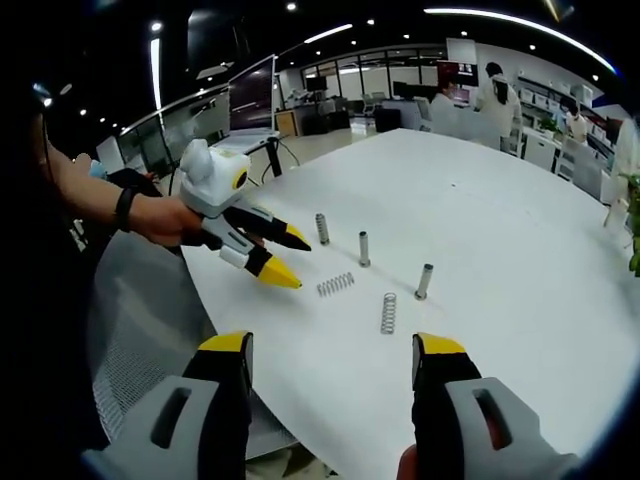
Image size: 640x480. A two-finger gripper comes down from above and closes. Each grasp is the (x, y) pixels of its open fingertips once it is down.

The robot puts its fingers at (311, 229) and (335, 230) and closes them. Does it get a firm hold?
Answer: Yes

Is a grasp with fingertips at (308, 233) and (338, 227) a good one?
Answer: Yes

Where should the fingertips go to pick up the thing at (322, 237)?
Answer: [[308, 235], [337, 226]]

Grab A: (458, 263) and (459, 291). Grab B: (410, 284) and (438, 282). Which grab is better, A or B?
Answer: B

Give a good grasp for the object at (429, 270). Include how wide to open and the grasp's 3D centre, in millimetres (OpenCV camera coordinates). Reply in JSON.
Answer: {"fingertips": [[406, 278], [441, 288]], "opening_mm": 48, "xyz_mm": [119, 48, 240]}

